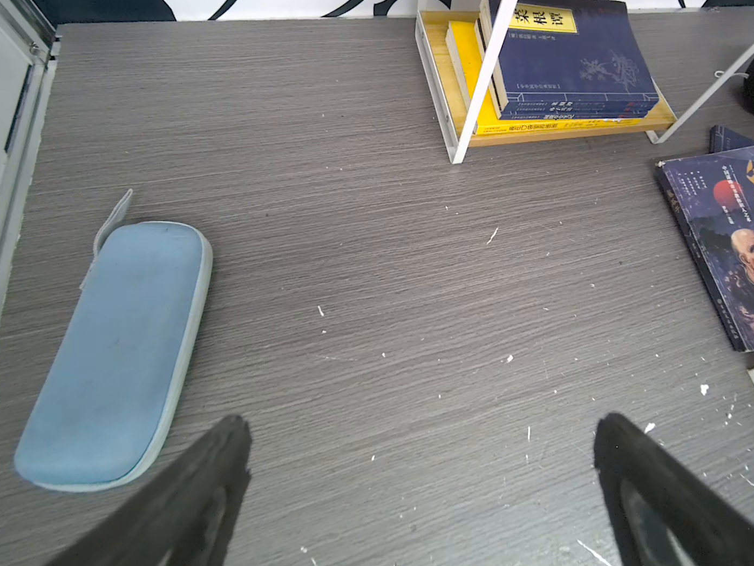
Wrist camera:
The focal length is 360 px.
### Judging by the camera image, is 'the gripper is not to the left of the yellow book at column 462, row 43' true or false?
false

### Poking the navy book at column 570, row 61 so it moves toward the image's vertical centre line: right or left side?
right

